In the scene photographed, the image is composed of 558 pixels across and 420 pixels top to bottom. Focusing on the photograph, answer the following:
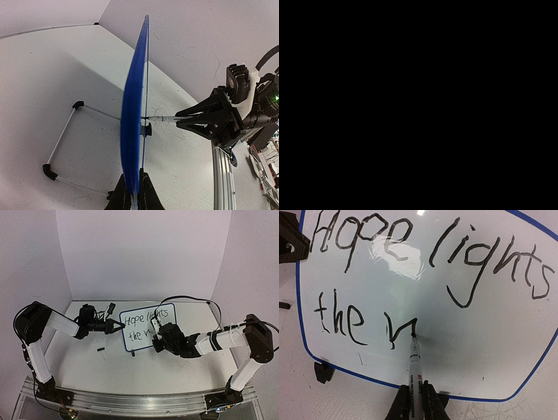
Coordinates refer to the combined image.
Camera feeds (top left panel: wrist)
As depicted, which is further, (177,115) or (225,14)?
(225,14)

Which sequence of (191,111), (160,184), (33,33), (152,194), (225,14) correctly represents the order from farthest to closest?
(225,14)
(33,33)
(160,184)
(191,111)
(152,194)

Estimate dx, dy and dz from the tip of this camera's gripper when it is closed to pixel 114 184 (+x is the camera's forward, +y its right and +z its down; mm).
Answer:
(118, -35, 79)

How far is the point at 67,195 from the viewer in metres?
0.161

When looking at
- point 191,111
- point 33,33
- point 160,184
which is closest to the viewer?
point 191,111

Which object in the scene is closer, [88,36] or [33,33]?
[33,33]

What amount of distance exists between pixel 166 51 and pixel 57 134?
0.607m

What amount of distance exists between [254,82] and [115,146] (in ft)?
0.815

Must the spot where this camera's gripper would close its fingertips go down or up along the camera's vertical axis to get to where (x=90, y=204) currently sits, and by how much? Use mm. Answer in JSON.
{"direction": "down", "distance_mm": 92}

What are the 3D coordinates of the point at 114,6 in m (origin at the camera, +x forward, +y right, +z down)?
(0.652, -0.110, -0.490)

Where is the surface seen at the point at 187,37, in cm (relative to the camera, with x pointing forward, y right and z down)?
(61.2, 23.9, -29.6)

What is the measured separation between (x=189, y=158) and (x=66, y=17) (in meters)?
0.655

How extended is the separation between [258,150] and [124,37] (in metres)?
1.525

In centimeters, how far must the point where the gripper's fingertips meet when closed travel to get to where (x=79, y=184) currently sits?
13.8

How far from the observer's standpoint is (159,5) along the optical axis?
1.920 feet

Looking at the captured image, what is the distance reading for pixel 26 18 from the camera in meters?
0.319

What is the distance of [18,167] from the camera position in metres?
0.144

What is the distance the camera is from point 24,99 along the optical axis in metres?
0.215

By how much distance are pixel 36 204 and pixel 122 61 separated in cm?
48.9

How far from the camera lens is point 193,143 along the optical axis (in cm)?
41.9

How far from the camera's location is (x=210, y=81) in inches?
25.83

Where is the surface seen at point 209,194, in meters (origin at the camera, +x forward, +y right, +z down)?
(0.302, 0.193, 0.238)

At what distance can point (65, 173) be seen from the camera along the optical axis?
0.182 meters

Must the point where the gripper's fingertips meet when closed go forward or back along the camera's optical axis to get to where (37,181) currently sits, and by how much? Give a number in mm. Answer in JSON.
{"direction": "forward", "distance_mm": 56}

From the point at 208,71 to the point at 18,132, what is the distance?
0.729 m

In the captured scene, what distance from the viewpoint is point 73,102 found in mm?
280

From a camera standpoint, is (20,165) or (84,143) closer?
(20,165)
